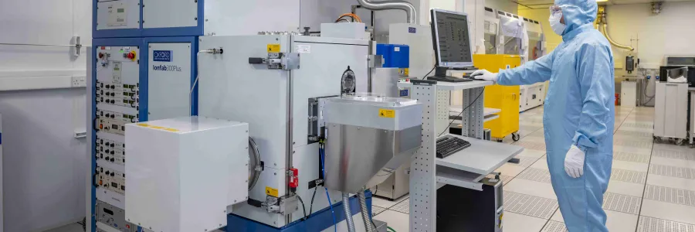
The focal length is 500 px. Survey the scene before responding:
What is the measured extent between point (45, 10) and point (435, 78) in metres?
2.40

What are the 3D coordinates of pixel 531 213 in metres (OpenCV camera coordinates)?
(1.34, 0.71, 3.67)

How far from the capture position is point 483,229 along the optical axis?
269cm

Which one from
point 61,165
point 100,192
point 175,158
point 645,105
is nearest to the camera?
point 175,158

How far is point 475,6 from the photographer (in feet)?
21.0

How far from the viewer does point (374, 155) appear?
1884mm

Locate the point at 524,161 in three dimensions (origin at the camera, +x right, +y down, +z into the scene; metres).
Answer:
(1.90, 0.48, 5.39)

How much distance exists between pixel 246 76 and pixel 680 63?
11.6 m

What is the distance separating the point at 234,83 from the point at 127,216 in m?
0.67

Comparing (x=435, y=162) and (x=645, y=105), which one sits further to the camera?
(x=645, y=105)

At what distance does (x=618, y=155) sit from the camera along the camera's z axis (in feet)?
18.9

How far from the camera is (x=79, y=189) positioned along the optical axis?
136 inches

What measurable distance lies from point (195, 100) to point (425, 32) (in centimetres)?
207

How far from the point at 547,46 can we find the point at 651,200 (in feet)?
30.1

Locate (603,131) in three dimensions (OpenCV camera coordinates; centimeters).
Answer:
(109, 6, 214)

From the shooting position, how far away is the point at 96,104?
277 centimetres

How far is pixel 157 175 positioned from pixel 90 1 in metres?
2.04

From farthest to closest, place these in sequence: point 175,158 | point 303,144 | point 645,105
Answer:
point 645,105, point 303,144, point 175,158

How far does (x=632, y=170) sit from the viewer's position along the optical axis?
16.3 feet

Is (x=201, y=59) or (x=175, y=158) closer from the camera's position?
(x=175, y=158)

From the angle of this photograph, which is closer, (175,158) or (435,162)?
(175,158)

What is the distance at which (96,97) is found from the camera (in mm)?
2775

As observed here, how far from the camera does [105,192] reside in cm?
273
